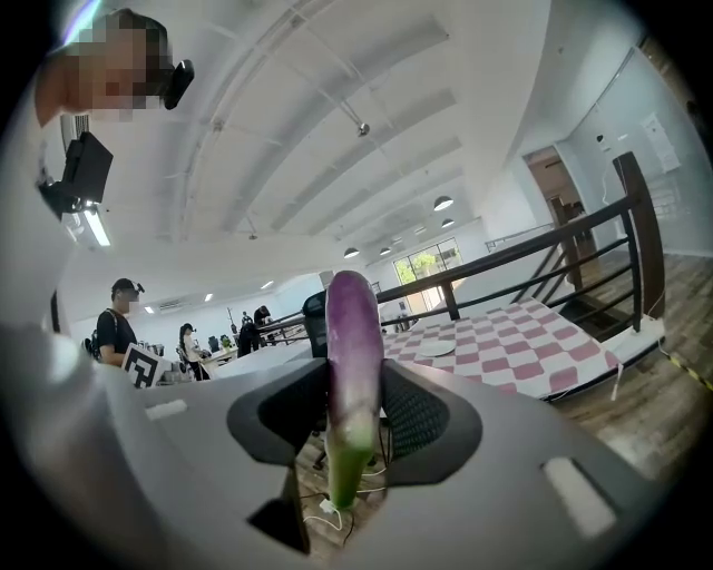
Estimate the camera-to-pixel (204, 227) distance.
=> The camera is 325 centimetres from pixel (204, 227).
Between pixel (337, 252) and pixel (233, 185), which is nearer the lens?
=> Pixel (233, 185), by the look of it.
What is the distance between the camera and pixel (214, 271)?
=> It's 383 centimetres away.
